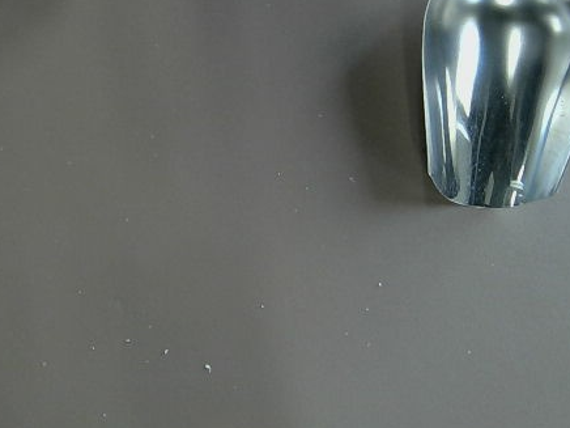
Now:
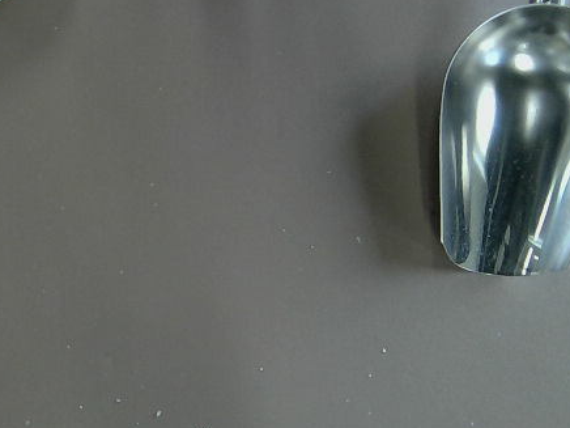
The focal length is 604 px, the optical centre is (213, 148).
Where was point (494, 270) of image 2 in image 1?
[484, 202]
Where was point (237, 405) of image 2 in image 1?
[240, 341]
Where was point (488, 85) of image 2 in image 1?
[470, 22]
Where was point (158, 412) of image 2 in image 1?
[166, 350]
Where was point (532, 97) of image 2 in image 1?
[515, 31]
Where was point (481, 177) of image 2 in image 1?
[467, 113]
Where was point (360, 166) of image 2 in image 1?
[350, 109]
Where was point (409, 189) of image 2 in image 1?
[399, 128]
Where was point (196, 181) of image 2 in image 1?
[194, 131]
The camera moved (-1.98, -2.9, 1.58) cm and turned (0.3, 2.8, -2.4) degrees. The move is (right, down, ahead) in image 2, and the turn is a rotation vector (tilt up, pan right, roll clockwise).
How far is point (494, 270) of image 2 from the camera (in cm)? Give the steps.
Match in image 1: (484, 202)
Lens distortion: small
Corrected for the turn = (484, 202) rotated by (-0.3, -2.8, 2.4) degrees = (447, 215)
Shift in y = 215 - 270 = -55 px
Pixels from centre = 215 - 148 = 67 px
Depth = (focal length * move down - pixels from centre * move ahead) / shift = (604 * (-2.9) - 67 * 1.58) / (-55) = (-1751.6 - 105.86) / (-55) = -1857.46 / (-55) = 33.8 cm
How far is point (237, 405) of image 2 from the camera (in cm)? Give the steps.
Match in image 1: (240, 341)
Lens distortion: small
Corrected for the turn = (240, 341) rotated by (-0.3, -2.8, 2.4) degrees = (202, 345)
Shift in y = 345 - 405 = -60 px
Pixels from centre = 345 - 148 = 197 px
Depth = (focal length * move down - pixels from centre * move ahead) / shift = (604 * (-2.9) - 197 * 1.58) / (-60) = (-1751.6 - 311.26) / (-60) = -2062.86 / (-60) = 34.4 cm
